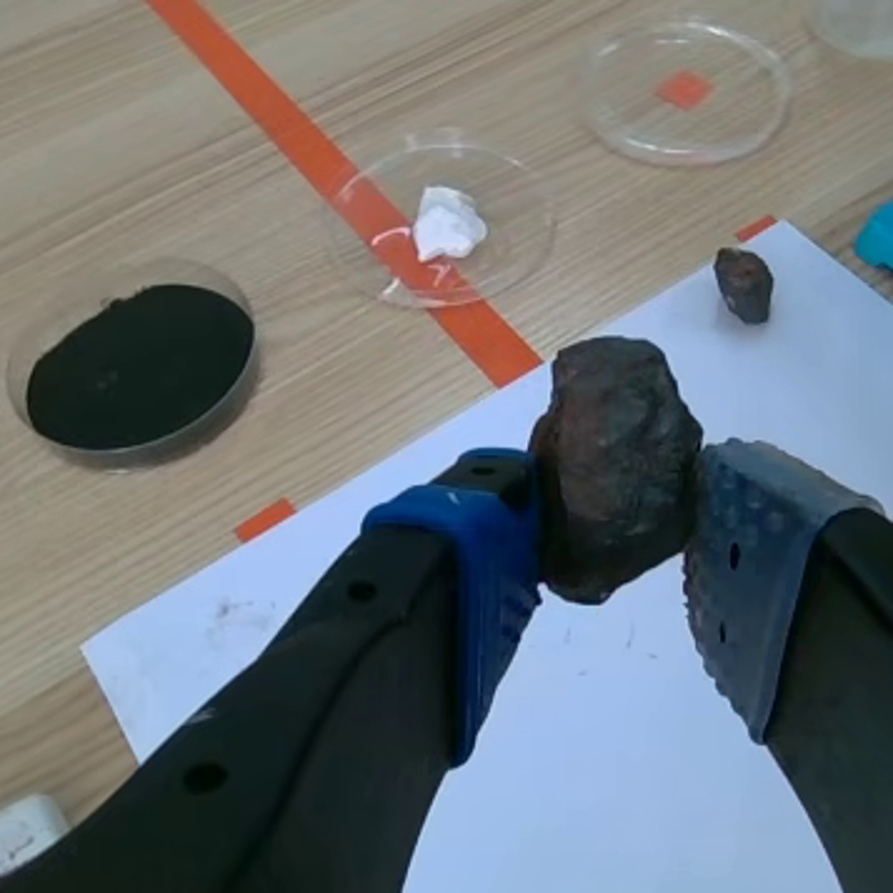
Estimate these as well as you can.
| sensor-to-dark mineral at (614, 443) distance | 12.6 centimetres. |
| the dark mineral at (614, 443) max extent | 3.4 centimetres. |
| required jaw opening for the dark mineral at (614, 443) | 2.1 centimetres. |
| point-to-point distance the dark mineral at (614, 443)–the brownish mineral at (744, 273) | 23.4 centimetres. |
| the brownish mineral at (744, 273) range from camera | 34.1 centimetres. |
